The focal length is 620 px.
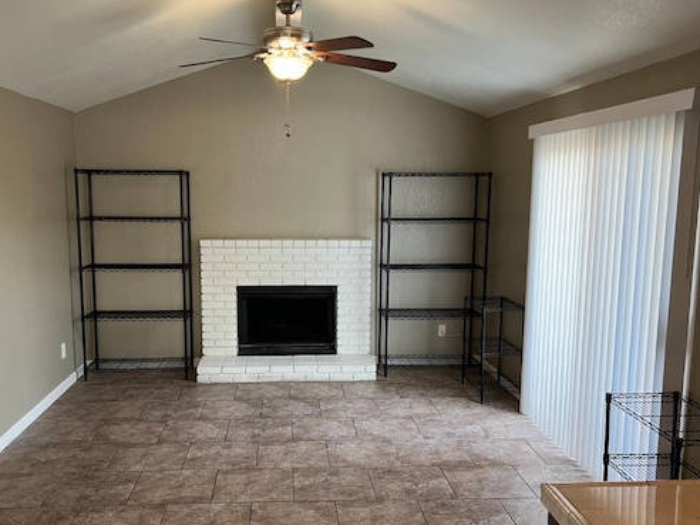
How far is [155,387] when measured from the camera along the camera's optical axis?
516cm

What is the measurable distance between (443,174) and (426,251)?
745mm

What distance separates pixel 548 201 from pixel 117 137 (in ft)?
12.1

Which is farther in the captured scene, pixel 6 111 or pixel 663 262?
pixel 6 111

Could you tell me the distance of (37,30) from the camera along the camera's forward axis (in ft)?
10.6

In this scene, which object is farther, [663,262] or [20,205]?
[20,205]

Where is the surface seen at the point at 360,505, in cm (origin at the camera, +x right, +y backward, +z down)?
(6, -326, 129)

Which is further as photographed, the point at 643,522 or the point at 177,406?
the point at 177,406

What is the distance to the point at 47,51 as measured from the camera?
11.9ft

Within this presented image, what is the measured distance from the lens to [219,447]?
3968 mm

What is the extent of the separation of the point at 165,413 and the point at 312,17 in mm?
3034

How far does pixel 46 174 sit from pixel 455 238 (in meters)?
3.61

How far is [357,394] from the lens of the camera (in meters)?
5.09

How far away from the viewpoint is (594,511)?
1467 millimetres

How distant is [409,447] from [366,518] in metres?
0.96

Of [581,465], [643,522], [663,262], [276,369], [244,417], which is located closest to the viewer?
[643,522]

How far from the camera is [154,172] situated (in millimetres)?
5411

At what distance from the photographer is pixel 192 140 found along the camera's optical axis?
5.57 meters

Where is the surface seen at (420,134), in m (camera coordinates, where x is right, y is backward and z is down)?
(0.64, -5.82, -1.17)

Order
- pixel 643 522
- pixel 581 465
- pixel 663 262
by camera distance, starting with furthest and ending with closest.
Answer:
pixel 581 465 > pixel 663 262 > pixel 643 522

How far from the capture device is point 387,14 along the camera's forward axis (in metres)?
3.77

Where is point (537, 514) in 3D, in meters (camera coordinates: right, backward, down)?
(0.96, -3.24, 1.30)

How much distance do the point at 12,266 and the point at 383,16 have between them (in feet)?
9.51
